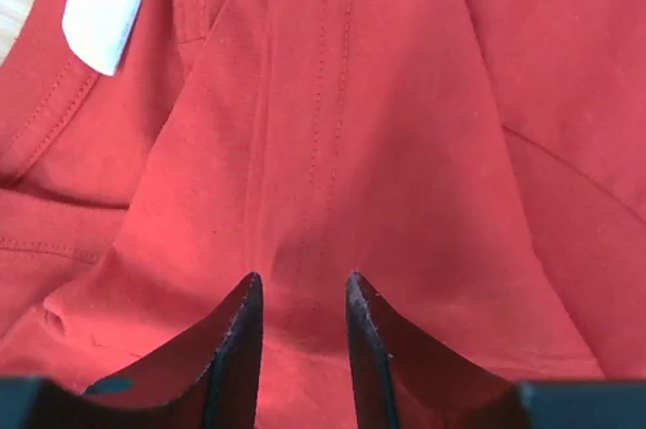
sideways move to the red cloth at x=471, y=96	right by 4.4 cm
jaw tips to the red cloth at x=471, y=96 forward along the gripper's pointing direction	3.4 cm
